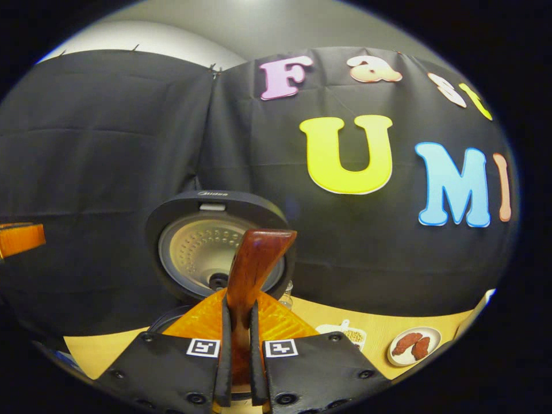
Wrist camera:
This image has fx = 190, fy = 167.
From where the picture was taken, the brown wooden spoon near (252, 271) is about 9 centimeters away.
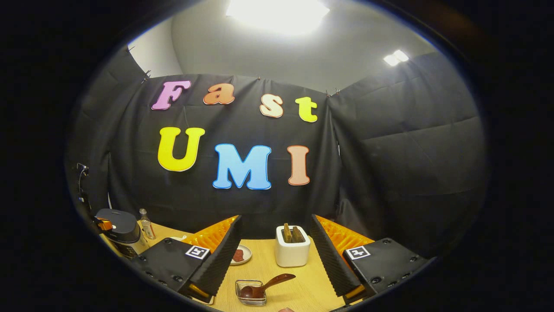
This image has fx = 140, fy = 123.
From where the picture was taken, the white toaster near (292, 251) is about 39 centimeters away.
